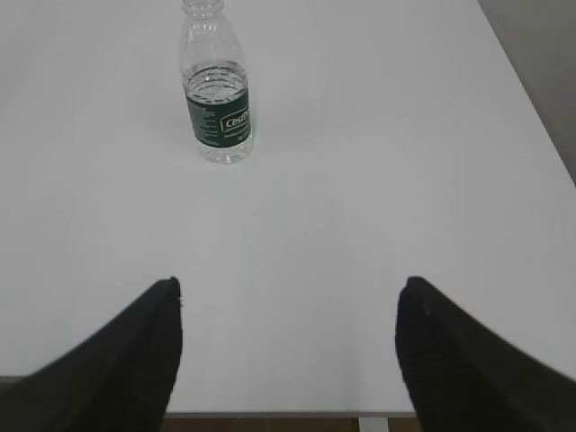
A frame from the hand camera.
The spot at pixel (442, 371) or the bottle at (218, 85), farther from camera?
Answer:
the bottle at (218, 85)
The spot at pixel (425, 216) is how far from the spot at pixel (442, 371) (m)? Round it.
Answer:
approx. 0.34 m
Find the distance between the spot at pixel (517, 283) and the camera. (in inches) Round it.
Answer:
approx. 15 in
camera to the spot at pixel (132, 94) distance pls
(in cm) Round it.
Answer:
approx. 53 cm
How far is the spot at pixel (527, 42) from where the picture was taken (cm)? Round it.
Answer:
approx. 73 cm
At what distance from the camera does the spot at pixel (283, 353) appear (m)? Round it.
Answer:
approx. 0.34 m
